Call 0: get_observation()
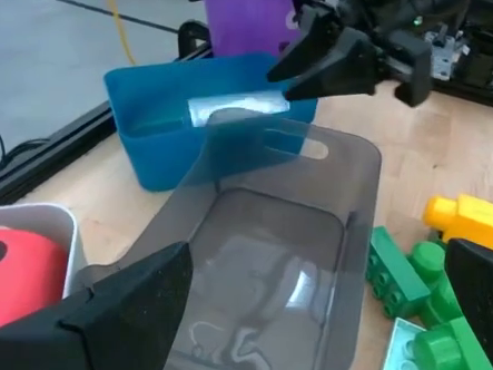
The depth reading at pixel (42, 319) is 7 cm.
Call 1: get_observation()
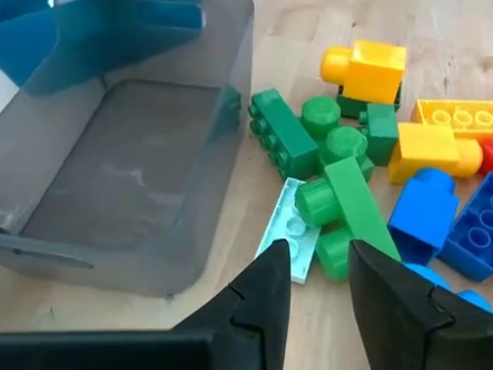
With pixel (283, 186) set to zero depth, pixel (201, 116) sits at 4 cm.
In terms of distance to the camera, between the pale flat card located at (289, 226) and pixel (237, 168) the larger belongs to pixel (237, 168).
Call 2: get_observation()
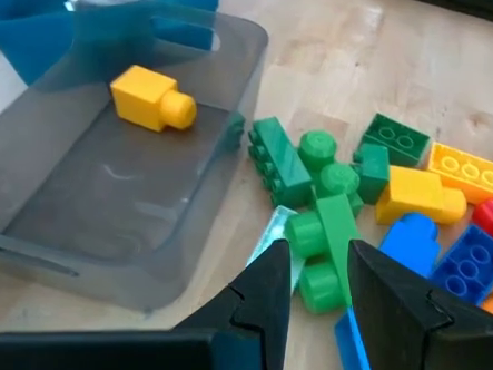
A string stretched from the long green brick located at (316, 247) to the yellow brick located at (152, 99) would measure 16 cm.
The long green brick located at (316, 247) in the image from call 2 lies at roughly 20 cm from the camera.
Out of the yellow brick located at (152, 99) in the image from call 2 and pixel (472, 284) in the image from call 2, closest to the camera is pixel (472, 284) in the image from call 2.
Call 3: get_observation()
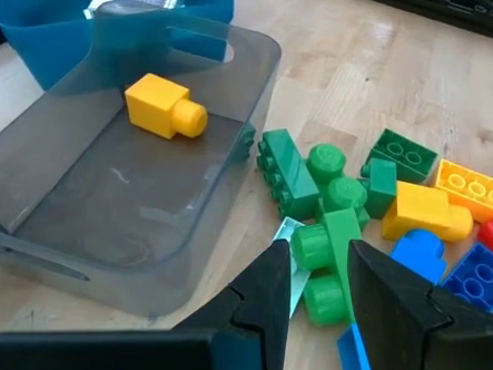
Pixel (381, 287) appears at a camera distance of 7 cm.
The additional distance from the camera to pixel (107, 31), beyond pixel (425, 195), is 4 cm.
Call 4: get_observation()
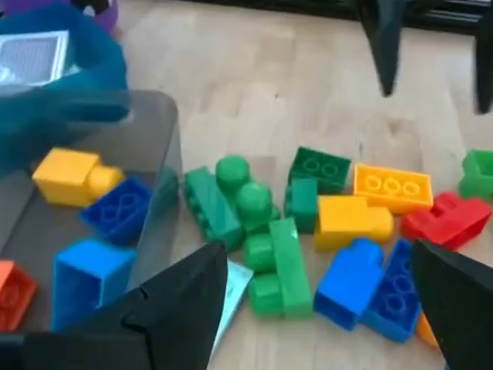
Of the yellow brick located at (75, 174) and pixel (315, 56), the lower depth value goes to the yellow brick located at (75, 174).
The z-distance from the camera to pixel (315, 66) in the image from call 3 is 38 cm.
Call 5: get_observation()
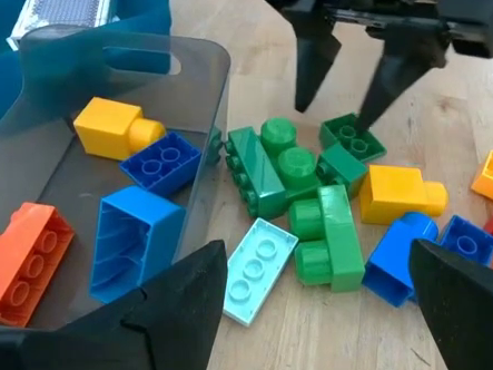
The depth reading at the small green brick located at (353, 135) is 28 cm.
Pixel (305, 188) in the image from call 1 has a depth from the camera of 20 cm.
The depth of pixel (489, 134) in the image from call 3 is 33 cm.
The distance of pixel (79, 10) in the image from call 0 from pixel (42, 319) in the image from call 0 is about 360 cm.
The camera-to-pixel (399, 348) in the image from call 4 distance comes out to 23 cm.
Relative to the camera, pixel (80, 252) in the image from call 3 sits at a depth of 24 cm.
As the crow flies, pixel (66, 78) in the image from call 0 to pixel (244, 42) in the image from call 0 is 216 cm.
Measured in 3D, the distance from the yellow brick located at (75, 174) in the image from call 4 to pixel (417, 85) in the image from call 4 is 37 cm.
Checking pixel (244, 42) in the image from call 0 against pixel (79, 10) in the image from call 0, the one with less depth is pixel (244, 42) in the image from call 0.
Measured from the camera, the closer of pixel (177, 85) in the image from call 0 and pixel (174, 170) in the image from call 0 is pixel (174, 170) in the image from call 0.
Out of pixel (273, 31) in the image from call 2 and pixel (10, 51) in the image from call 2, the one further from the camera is pixel (273, 31) in the image from call 2.
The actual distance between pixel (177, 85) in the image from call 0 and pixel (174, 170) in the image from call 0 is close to 13 cm.
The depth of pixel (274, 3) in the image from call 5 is 29 cm.
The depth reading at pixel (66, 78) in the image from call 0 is 225 cm.
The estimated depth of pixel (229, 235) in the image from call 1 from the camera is 23 cm.
